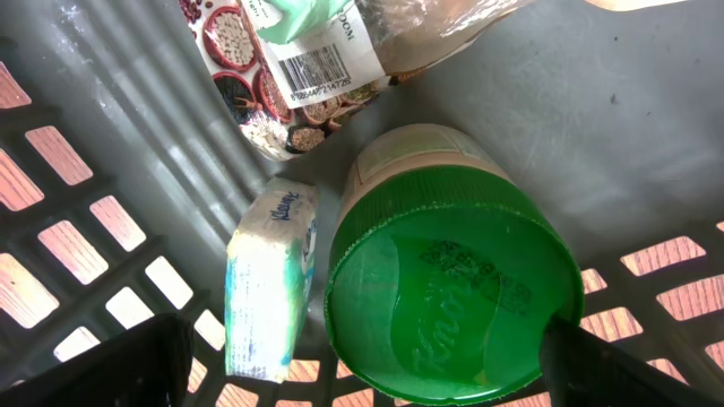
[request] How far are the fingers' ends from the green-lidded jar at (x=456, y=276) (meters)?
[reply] roughly 0.029m
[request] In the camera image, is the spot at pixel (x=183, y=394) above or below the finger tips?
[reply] below
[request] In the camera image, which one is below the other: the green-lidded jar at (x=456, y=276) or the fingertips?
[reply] the fingertips
